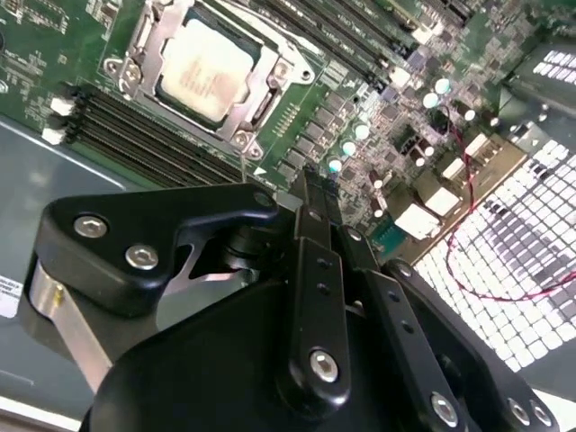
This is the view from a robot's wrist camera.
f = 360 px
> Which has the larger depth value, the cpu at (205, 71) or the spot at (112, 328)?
It would be the cpu at (205, 71).
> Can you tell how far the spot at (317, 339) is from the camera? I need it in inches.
2.6 inches, roughly.
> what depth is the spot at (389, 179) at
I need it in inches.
Roughly 9.0 inches from the viewpoint.
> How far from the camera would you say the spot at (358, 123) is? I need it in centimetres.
The depth is 21.2 centimetres.
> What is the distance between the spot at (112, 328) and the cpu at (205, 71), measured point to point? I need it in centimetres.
Looks like 16.0 centimetres.
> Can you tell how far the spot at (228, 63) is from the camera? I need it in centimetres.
I'd say 19.0 centimetres.
